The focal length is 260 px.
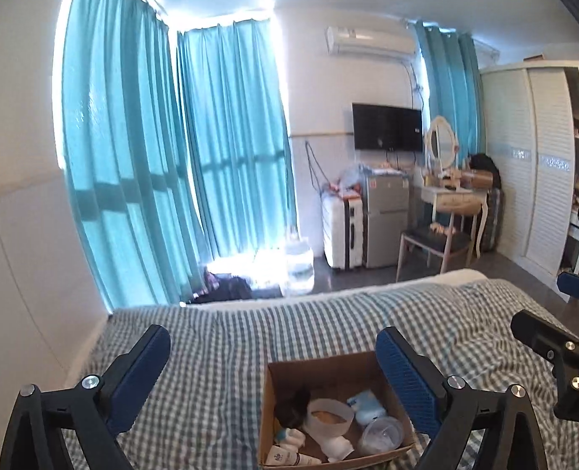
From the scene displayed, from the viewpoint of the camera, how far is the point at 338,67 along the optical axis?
197.1cm

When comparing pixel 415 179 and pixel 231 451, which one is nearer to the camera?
pixel 231 451

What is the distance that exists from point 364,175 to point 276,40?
1490 millimetres

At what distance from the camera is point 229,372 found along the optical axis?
0.478 metres

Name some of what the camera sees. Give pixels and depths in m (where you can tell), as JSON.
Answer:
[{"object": "cardboard box", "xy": [327, 465], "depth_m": 0.229}, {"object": "checked bed", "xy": [215, 346], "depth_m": 0.564}, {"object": "white cup", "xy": [331, 419]}]

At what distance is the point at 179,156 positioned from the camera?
2038 millimetres

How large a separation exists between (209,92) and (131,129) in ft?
3.810

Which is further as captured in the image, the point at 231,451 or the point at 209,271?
the point at 209,271

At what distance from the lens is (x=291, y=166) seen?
227.7 centimetres

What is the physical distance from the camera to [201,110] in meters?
2.080

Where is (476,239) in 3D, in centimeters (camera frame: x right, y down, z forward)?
(193.1, 0.2, 214.2)

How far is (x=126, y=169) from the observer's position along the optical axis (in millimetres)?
1097

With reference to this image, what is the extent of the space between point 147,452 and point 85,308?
579mm

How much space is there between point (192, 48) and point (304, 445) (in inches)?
110.25

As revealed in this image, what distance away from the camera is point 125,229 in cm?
106.4

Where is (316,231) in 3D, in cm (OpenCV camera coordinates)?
(25.5, -3.5, 246.6)

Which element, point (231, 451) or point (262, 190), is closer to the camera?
point (231, 451)

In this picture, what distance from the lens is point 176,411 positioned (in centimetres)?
37.5
